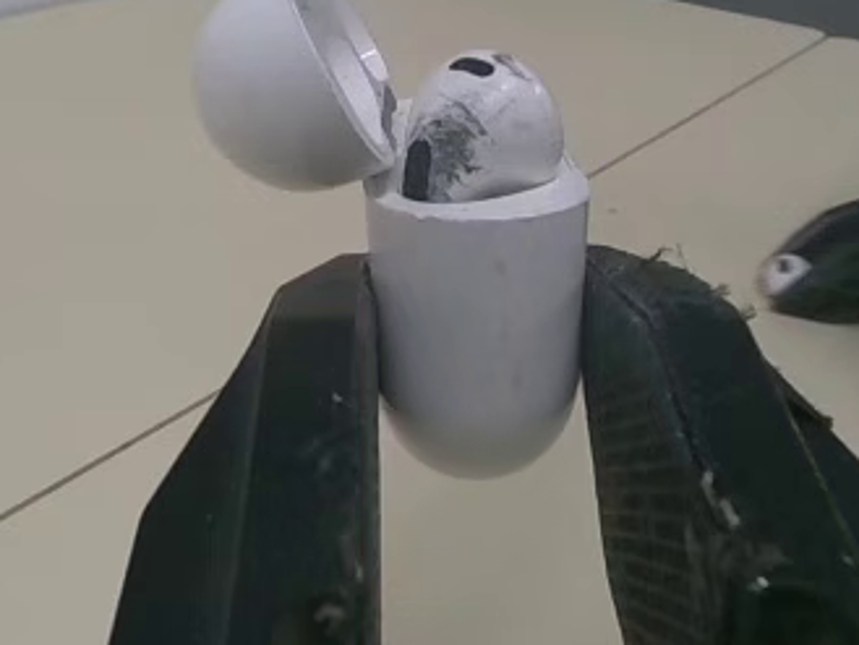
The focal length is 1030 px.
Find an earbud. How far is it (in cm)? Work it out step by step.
Pixel: (486, 137)
Edge pixels: (408, 126), (560, 126)
Size in pixels = 560 - 408 = 152 px
Real size ≈ 1.3 cm
Depth = focal length · real size / size in pixels = 1030 · 1.3 / 152 = 8.8 cm
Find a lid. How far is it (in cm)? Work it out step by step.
Pixel: (296, 97)
Edge pixels: (205, 127), (371, 44)
Size in pixels = √((371 - 205)² + (127 - 44)²) = 186 px
Real size ≈ 1.6 cm
Depth = focal length · real size / size in pixels = 1030 · 1.6 / 186 = 8.9 cm
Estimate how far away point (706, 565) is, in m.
0.063
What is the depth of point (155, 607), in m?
0.060
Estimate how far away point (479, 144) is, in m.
0.084
